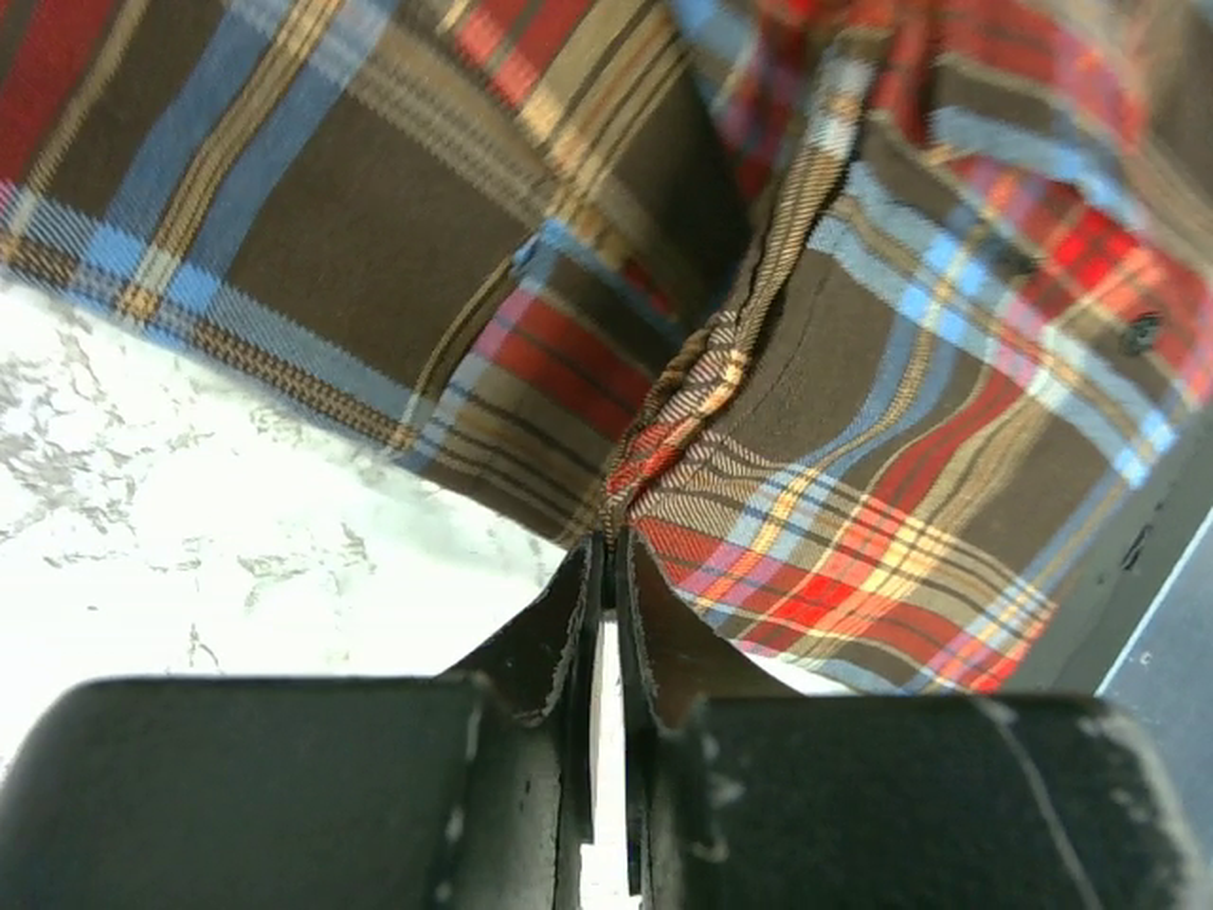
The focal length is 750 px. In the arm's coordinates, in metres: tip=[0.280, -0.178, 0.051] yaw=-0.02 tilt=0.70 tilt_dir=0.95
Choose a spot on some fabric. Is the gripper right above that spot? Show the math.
Fabric: at (778, 285)
Where the gripper would land: (549, 496)
Error right in the picture ~ 0.036 m
Error up in the picture ~ 0.051 m
Picture right, in the arm's axes = (cos(yaw), sin(yaw)) = (cos(-0.02), sin(-0.02)) = (1.000, -0.020)
Picture up, in the arm's axes = (-sin(yaw), cos(yaw)) = (0.020, 1.000)
Move = error right * picture right + error up * picture up = 0.036 * (1.000, -0.020) + 0.051 * (0.020, 1.000) = (0.037, 0.050) m
New position = tip + move = (0.280, -0.178) + (0.037, 0.050) = (0.317, -0.128) m
Distance to move = sqrt(0.037**2 + 0.050**2) = 0.062 m
Lined up (within 0.02 m)? 0.062 >= 0.02, so no
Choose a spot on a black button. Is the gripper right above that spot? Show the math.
Black button: at (1143, 330)
Where the gripper would land: (549, 496)
Error right in the picture ~ 0.161 m
Error up in the picture ~ 0.034 m
Picture right, in the arm's axes = (cos(yaw), sin(yaw)) = (cos(-0.02), sin(-0.02)) = (1.000, -0.020)
Picture up, in the arm's axes = (-sin(yaw), cos(yaw)) = (0.020, 1.000)
Move = error right * picture right + error up * picture up = 0.161 * (1.000, -0.020) + 0.034 * (0.020, 1.000) = (0.162, 0.031) m
New position = tip + move = (0.280, -0.178) + (0.162, 0.031) = (0.442, -0.147) m
Distance to move = sqrt(0.162**2 + 0.031**2) = 0.165 m
Lined up (within 0.02 m)? 0.165 >= 0.02, so no
